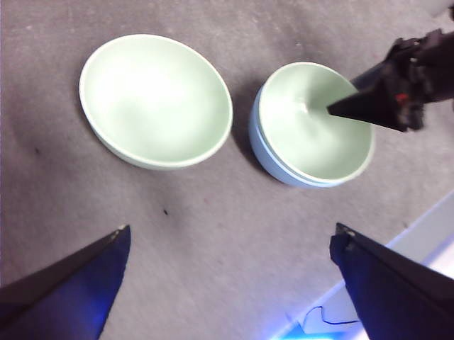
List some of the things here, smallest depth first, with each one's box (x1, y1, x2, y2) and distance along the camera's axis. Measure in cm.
- blue bowl: [249, 89, 341, 188]; 33.6 cm
- light green bowl: [79, 35, 233, 169]; 34.4 cm
- light green bowl: [259, 62, 374, 185]; 40.0 cm

